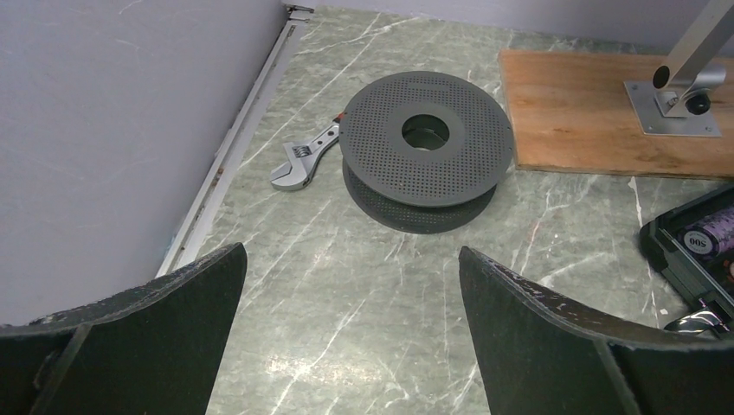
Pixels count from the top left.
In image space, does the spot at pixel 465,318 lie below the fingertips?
yes
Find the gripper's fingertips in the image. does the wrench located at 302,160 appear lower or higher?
higher
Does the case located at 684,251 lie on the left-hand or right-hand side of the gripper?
right
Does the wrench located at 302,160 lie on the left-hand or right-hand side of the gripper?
left
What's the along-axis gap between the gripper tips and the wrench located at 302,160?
~10.6 in
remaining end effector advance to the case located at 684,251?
~4.9 in
